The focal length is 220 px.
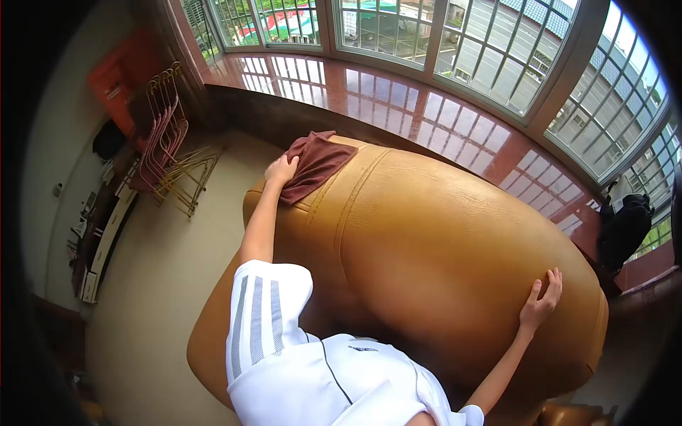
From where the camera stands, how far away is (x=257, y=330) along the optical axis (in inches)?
6.03

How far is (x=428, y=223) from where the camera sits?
14.32 inches

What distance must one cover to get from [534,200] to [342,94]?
1803 millimetres

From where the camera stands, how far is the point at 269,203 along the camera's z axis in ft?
1.251

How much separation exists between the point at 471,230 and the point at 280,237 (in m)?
0.384

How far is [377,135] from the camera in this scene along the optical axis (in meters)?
0.970

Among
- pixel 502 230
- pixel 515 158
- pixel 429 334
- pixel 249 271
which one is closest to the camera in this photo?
pixel 249 271

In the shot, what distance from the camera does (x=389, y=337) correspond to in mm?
454

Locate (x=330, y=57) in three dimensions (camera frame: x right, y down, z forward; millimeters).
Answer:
(-169, -1095, 1230)

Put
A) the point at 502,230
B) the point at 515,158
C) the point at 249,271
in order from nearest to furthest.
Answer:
the point at 249,271 → the point at 502,230 → the point at 515,158

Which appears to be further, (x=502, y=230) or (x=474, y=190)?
(x=474, y=190)

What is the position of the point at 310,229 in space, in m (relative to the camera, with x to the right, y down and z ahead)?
(-0.087, 0.028, 0.426)

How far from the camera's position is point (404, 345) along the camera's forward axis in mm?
430

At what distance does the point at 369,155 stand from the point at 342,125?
26.28 inches

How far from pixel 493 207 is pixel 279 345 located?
0.407 meters

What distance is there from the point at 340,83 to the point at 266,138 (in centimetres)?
72.3

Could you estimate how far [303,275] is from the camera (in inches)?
10.81

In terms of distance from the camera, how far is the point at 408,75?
43.61 inches

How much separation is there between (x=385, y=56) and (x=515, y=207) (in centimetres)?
120.7

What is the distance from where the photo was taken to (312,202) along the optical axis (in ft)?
1.447

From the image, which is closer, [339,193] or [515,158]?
[339,193]

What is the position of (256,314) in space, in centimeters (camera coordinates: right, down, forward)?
(-9.2, 9.2, 17.4)
